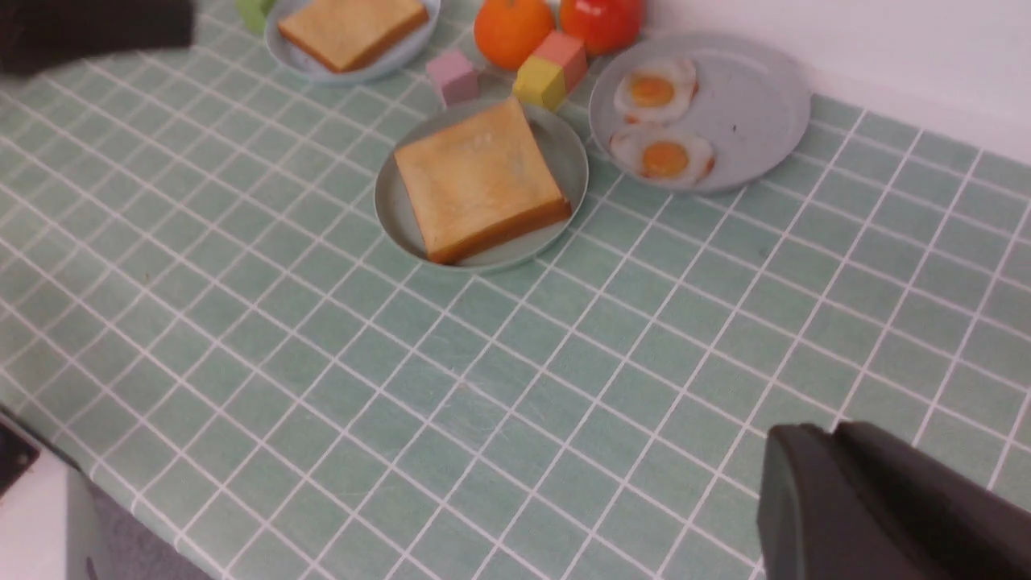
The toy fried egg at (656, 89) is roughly 3.0 inches across.
